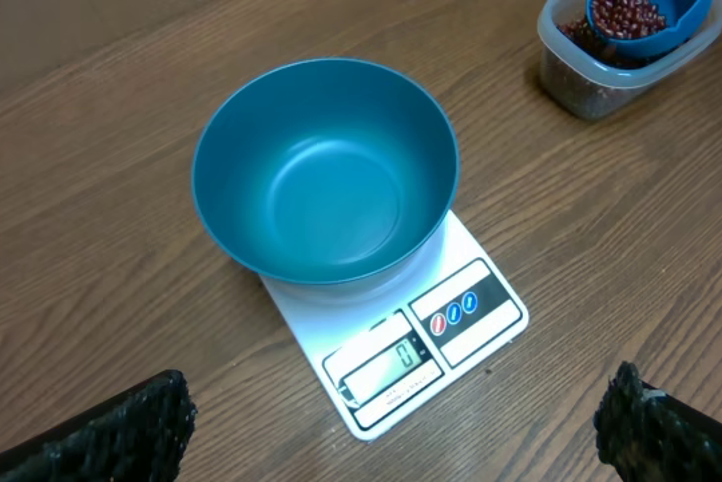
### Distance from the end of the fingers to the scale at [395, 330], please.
21.7 centimetres.

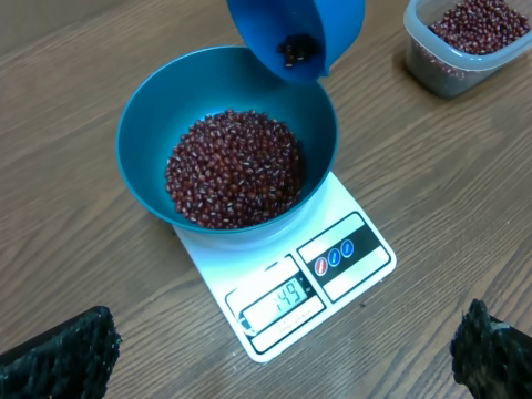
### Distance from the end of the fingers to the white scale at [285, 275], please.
21.6 centimetres.

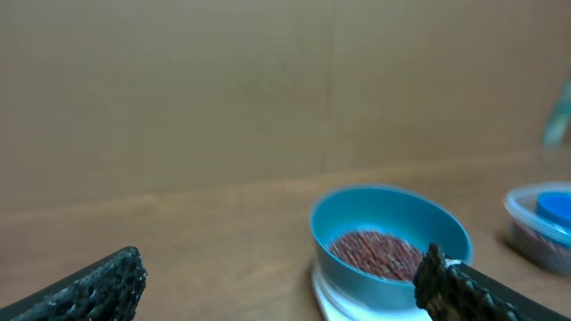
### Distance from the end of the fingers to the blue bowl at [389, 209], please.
33.3 centimetres.

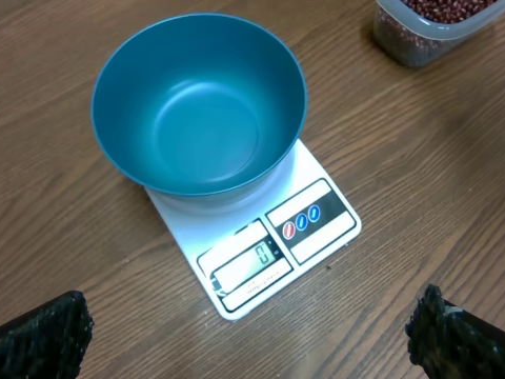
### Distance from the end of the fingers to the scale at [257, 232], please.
21.3 centimetres.

